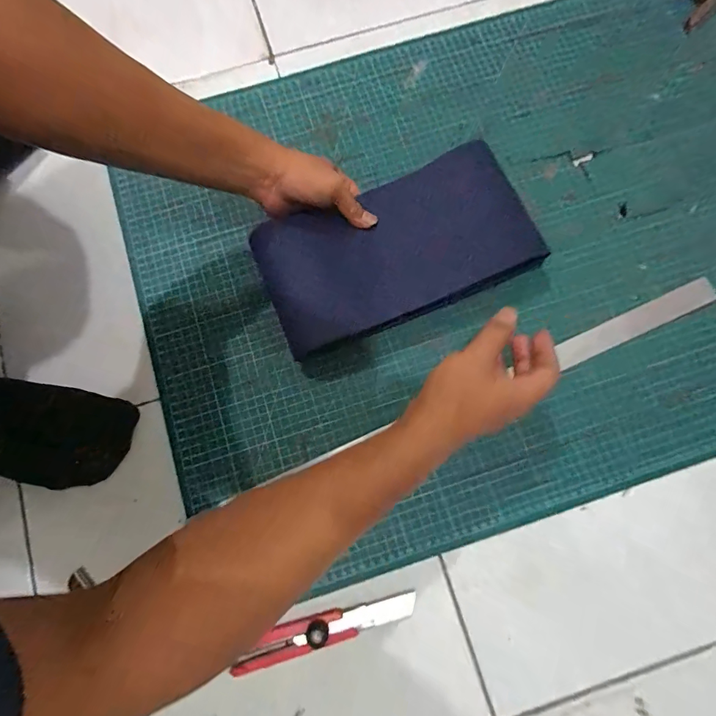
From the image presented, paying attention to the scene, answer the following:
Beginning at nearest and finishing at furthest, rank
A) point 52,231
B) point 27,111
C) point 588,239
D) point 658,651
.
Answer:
point 27,111, point 658,651, point 588,239, point 52,231

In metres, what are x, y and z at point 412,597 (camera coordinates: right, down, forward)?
(0.054, 0.238, 0.382)

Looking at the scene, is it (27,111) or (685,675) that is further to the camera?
(685,675)

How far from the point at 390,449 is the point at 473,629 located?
249 millimetres

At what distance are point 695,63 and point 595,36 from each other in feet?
0.431

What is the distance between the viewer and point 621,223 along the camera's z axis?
0.455 m

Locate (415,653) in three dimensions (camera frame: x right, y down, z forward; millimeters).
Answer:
(56, 289, 375)

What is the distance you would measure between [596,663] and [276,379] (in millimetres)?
413

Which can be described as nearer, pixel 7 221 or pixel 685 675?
pixel 685 675

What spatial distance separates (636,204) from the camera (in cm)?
45.9

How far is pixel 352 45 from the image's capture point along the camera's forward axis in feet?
1.685

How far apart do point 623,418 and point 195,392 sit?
18.23 inches

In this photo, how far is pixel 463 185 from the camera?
43.9 cm

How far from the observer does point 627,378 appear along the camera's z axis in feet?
1.379

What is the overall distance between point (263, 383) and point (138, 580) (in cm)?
21.9

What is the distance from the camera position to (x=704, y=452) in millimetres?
405

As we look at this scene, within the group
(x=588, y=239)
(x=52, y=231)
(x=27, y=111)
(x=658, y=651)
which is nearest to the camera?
(x=27, y=111)

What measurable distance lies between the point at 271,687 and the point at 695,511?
460 millimetres

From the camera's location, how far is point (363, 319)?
1.449ft

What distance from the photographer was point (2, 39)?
0.787ft

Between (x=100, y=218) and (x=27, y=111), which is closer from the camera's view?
(x=27, y=111)

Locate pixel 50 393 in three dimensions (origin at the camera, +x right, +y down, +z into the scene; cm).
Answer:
(-31.8, 3.6, 39.8)

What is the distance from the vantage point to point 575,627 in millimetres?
369
